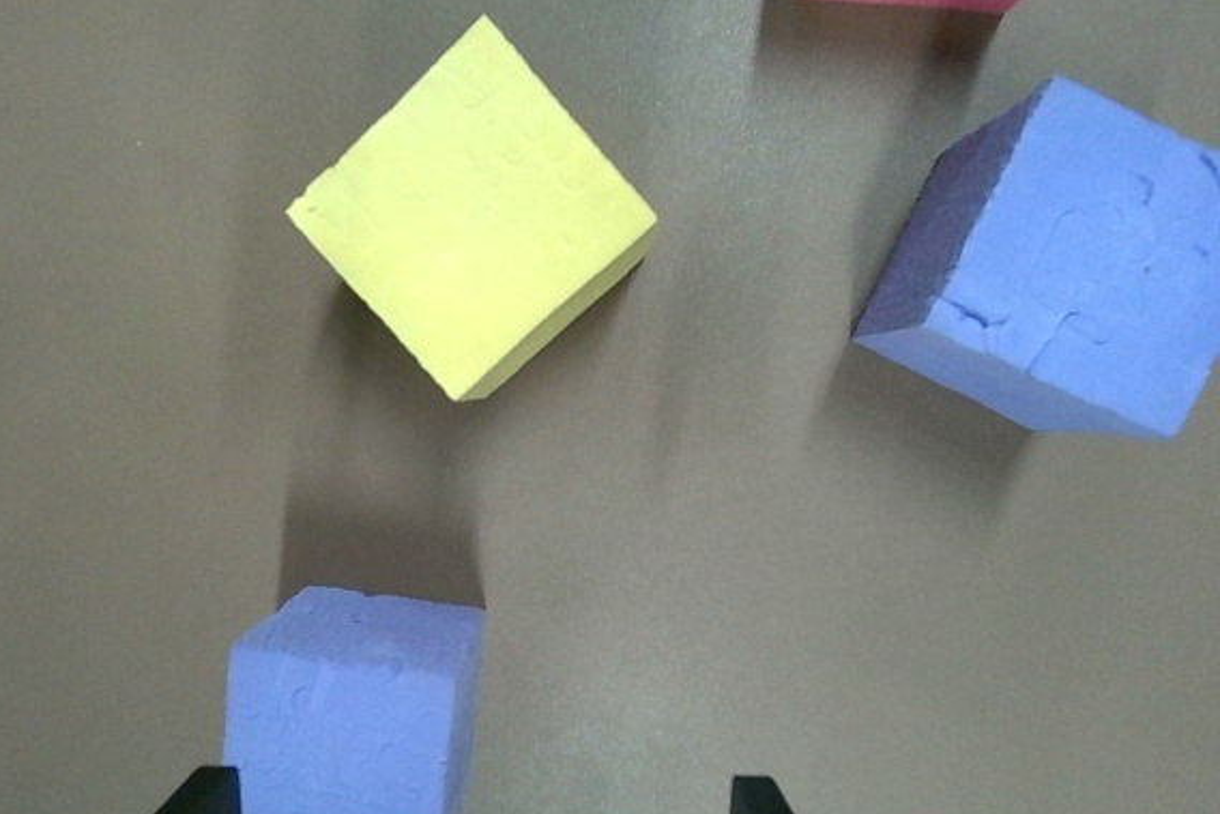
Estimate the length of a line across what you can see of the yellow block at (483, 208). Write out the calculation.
True size ≈ 6.2 cm
Edges: (371, 309), (578, 124)
Size in pixels = sqrt((578 - 371)^2 + (309 - 124)^2) = 278 px
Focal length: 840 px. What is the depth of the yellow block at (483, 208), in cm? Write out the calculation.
Depth = focal length * true size / size in pixels = 840 * 6.2 / 278 = 18.7 cm
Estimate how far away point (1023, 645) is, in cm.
25.4
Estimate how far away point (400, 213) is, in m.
0.190
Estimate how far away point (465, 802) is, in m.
0.272
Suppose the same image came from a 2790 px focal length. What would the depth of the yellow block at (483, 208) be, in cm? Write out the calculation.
Depth = focal length * true size / size in pixels = 2790 * 6.2 / 278 = 62.2 cm
